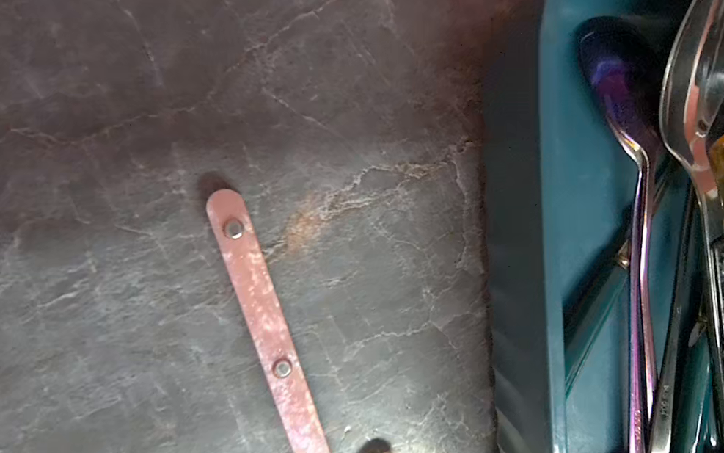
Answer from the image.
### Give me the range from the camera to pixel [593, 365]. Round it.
21 centimeters

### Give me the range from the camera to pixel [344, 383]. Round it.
19 centimeters

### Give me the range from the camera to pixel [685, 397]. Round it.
21 centimeters

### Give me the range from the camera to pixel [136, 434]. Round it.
17 centimeters

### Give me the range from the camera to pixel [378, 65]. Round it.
18 centimeters

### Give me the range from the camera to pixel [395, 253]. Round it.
19 centimeters

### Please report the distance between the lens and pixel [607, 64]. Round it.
19 centimeters

